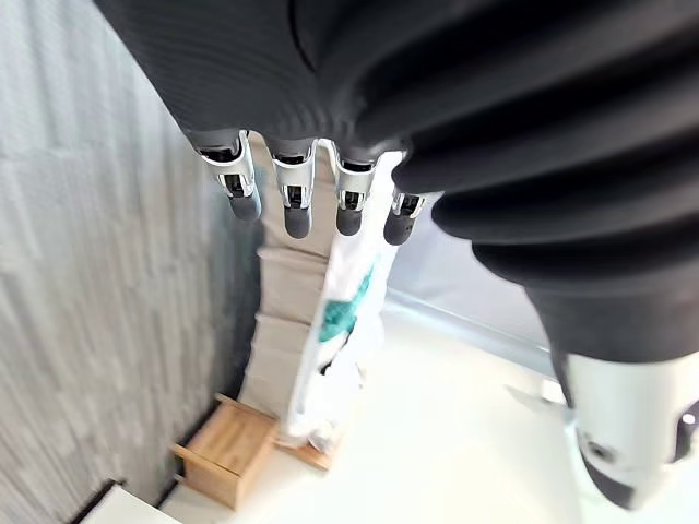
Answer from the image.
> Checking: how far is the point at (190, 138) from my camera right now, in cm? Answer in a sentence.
The camera is separated from the point at (190, 138) by 9.2 cm.
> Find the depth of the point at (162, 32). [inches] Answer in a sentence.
From the viewpoint of this photo, the point at (162, 32) is 2.4 in away.
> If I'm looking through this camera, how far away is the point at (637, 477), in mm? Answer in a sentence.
The distance between the lens and the point at (637, 477) is 126 mm.
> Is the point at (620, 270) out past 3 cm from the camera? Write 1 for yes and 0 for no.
1
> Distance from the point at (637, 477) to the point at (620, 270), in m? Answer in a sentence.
Measured point to point, the point at (620, 270) and the point at (637, 477) are 0.109 m apart.
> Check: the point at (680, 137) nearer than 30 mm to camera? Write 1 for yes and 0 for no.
0
